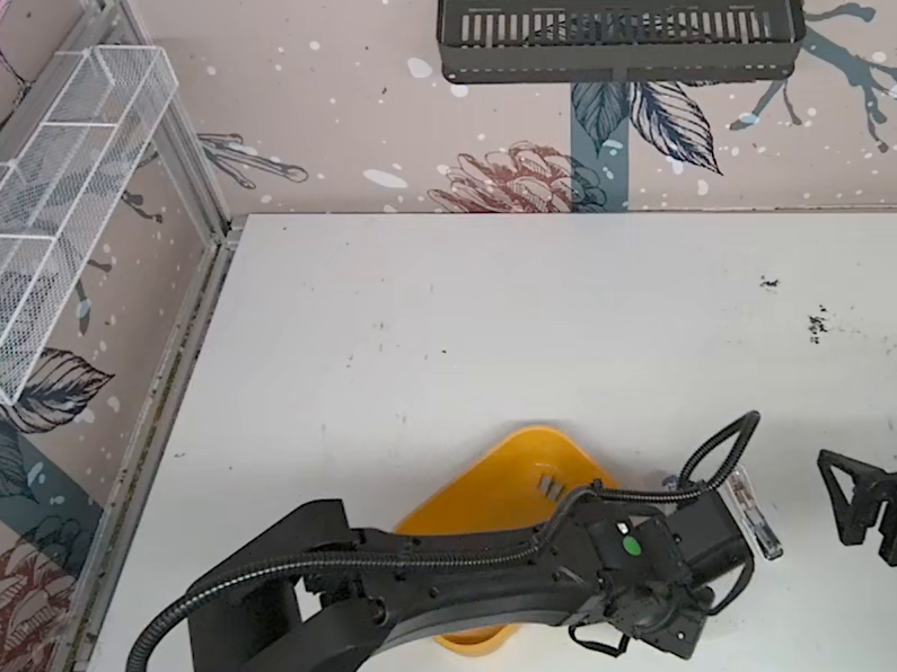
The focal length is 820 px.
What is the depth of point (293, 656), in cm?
43.3
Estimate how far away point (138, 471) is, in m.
1.030
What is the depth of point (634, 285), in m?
1.161
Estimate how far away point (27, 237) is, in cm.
79.0
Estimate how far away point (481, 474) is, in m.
0.911
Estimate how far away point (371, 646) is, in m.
0.427
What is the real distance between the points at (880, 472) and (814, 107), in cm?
67.7
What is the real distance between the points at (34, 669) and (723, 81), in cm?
106.2
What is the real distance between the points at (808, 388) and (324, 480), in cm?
62.5
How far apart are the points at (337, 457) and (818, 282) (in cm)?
68.6
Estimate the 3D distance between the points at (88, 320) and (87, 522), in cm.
23.8
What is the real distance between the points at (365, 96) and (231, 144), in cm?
22.1
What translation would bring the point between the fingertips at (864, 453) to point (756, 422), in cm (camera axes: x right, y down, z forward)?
-9.5, -2.9, -1.0
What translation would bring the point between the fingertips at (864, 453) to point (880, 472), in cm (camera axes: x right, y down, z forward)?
-2.5, -0.7, -10.1
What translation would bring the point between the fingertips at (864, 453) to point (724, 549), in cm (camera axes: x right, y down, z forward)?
-13.2, 6.3, -6.1
